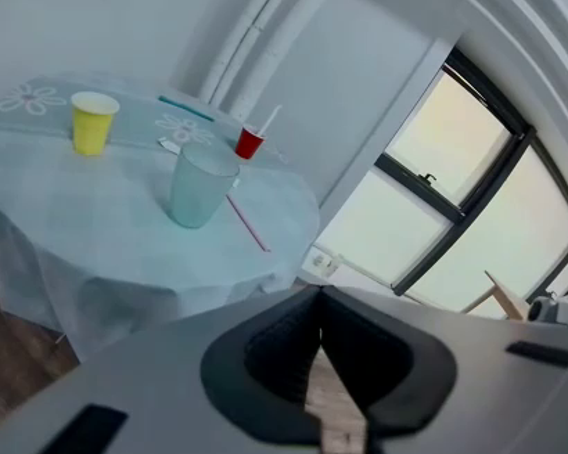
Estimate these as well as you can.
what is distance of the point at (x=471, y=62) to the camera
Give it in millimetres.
731 mm
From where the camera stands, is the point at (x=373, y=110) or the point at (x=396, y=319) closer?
The point at (x=396, y=319)
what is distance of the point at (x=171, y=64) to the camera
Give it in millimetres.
807 mm
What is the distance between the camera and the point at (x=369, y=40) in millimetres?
681 mm
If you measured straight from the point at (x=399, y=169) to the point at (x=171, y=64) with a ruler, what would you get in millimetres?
1475 mm
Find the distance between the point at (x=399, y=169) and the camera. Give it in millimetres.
1199 mm
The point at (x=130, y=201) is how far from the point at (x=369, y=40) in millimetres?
1104 mm
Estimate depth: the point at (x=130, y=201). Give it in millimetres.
253 mm
